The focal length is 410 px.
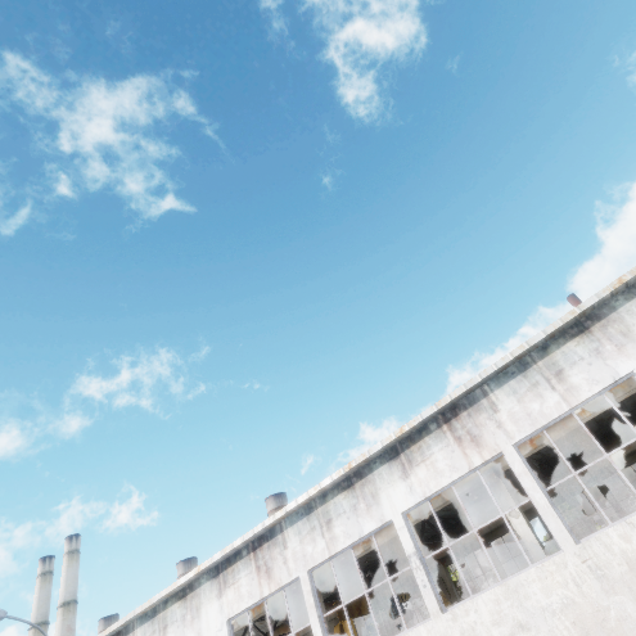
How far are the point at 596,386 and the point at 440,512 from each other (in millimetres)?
17507

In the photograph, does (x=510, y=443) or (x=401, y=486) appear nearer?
(x=510, y=443)

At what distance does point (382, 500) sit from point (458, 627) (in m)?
3.70

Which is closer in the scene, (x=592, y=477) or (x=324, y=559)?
(x=324, y=559)

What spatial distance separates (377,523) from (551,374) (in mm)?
7151

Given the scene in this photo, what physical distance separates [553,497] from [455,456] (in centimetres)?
1836

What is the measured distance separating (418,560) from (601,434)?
61.8 feet

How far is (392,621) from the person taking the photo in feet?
66.2

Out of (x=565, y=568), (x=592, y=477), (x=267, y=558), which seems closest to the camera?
(x=565, y=568)

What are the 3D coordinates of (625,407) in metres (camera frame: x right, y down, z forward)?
(16.89, 4.91, 21.65)

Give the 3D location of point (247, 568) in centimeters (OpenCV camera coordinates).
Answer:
(-251, 925, 1625)

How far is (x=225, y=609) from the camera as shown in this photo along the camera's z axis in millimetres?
16269

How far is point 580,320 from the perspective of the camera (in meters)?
11.4

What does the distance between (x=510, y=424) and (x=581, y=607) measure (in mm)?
4253

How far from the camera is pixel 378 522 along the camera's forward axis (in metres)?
13.5

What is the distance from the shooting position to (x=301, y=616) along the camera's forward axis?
33.4 meters

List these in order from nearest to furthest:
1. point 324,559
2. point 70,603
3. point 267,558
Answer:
point 324,559, point 267,558, point 70,603

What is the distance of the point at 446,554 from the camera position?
85.3 ft

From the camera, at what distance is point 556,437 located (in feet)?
44.5

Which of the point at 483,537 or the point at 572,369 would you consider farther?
the point at 483,537

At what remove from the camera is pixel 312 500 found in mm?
15361

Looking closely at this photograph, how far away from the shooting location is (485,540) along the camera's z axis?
90.2 feet

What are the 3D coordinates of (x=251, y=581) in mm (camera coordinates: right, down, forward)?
(-2317, 9530, 15936)
